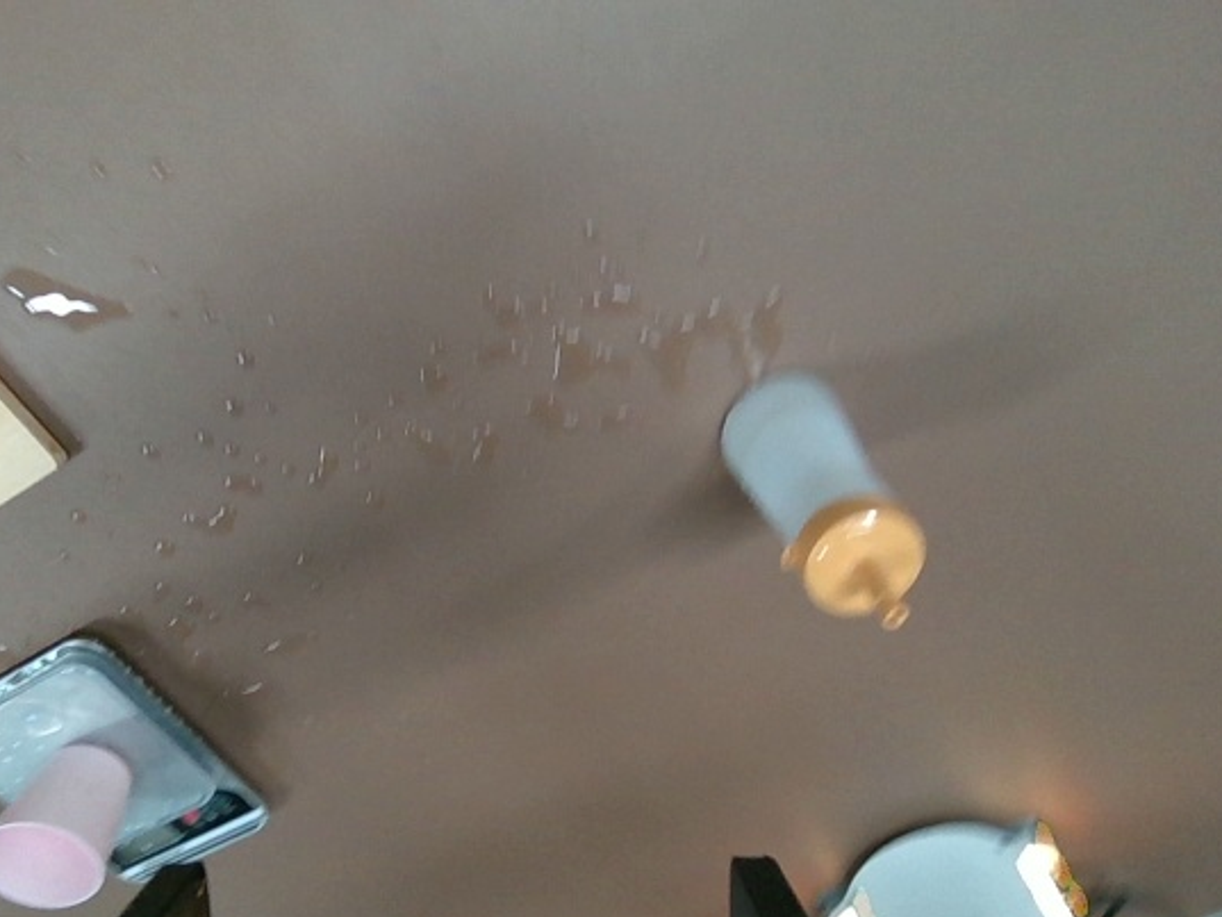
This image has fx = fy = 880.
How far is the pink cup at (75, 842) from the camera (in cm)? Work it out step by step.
Actual size: about 7.0 cm
Opposite edges: (24, 795), (106, 870)
Apparent size = sqrt((106 - 24)^2 + (870 - 795)^2) = 111 px
Distance = focal length * actual size / apparent size = 880 * 7.0 / 111 = 55.5 cm
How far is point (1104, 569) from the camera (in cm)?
58.3
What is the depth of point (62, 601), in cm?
59.3
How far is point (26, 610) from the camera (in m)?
0.597
